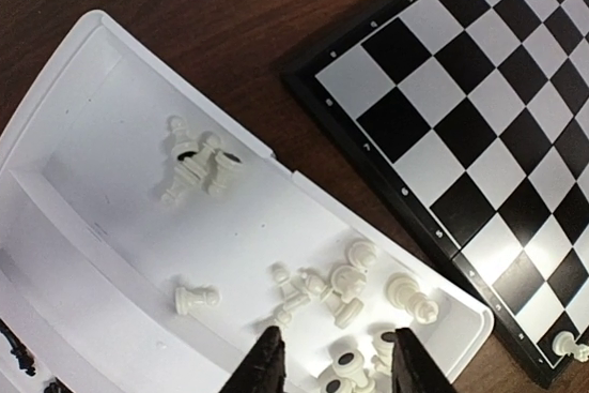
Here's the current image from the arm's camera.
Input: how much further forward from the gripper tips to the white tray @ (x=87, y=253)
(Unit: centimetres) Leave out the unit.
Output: 5.5
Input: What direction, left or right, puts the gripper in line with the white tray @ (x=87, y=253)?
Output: left
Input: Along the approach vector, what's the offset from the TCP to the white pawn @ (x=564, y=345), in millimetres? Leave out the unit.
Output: 58
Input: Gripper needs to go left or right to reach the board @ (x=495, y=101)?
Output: right
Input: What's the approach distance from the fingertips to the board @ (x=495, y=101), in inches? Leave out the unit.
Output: 5.5
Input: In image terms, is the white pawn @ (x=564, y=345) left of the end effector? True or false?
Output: false
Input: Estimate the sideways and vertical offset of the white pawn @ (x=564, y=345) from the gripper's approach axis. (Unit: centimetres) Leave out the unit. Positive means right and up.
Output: [15.3, -10.6]
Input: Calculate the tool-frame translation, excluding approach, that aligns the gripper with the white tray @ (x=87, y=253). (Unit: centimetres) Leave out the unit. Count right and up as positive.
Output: [-13.2, -2.2]
